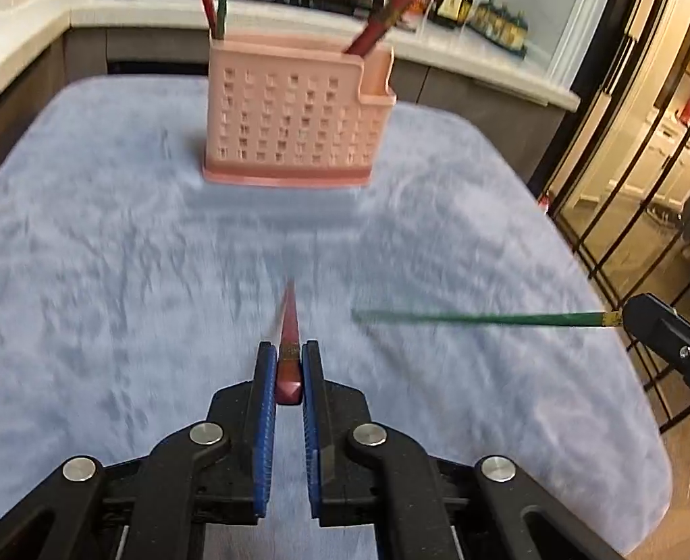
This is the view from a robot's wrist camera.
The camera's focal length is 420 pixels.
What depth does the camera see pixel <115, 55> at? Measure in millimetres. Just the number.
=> 648
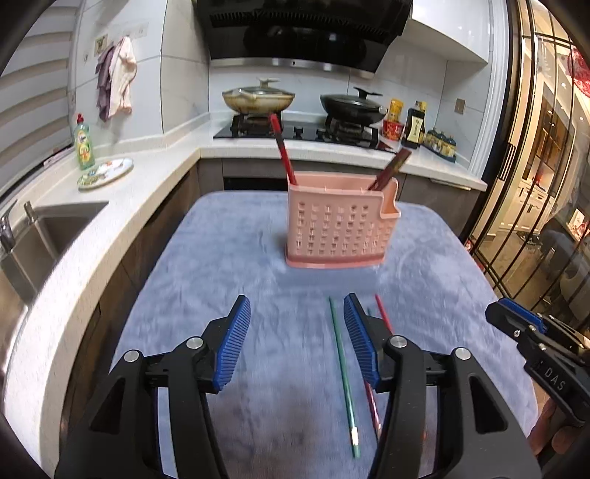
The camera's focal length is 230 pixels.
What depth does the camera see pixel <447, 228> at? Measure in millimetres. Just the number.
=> 525
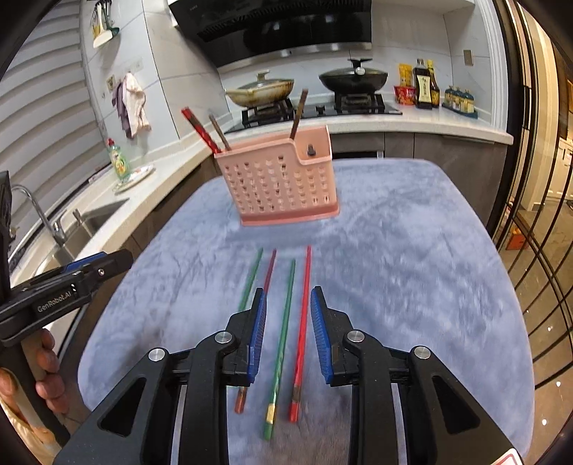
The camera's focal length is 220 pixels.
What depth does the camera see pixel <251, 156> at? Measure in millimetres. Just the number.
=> 316
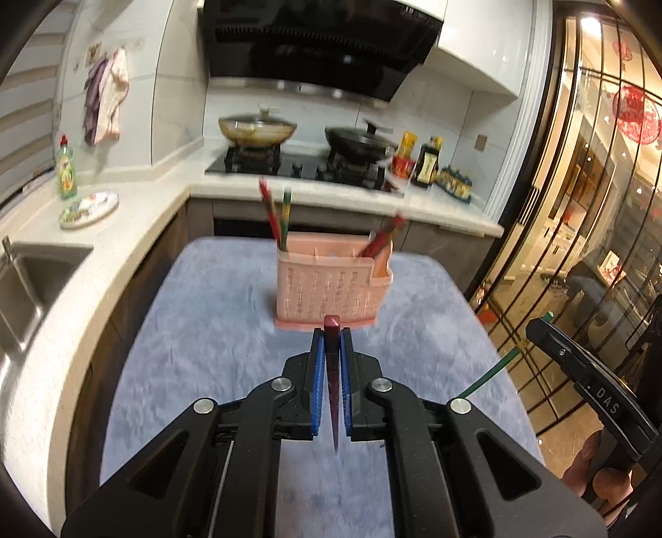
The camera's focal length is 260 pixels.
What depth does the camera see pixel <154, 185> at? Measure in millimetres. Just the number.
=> 626
